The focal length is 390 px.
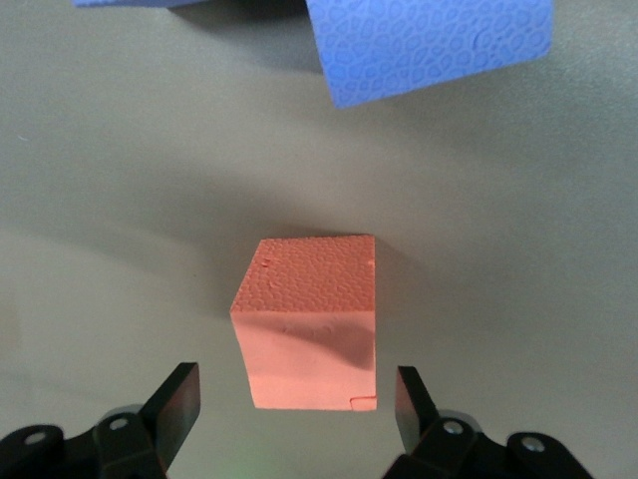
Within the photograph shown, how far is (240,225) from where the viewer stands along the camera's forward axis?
0.204m

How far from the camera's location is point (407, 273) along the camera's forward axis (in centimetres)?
21.1

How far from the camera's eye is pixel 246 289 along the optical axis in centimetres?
17.1

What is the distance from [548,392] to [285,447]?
197mm

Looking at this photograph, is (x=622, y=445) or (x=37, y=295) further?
(x=622, y=445)

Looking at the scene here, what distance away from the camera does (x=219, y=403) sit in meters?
0.285

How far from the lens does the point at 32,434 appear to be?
101 mm

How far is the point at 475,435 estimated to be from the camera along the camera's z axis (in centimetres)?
10.6

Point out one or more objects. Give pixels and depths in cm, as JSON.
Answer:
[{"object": "loose orange block", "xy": [310, 319], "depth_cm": 15.7}]

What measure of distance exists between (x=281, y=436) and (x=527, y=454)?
9.52 inches

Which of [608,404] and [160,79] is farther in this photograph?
[608,404]

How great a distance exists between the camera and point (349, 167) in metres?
0.183

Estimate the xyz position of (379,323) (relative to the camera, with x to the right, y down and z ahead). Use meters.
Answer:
(0.034, 0.048, 0.231)

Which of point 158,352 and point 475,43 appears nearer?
point 475,43

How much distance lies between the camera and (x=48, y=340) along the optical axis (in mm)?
265

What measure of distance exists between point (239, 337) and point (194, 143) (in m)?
0.093

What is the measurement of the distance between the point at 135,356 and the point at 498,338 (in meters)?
0.239

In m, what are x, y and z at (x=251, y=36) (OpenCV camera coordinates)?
(-0.029, -0.085, 0.157)
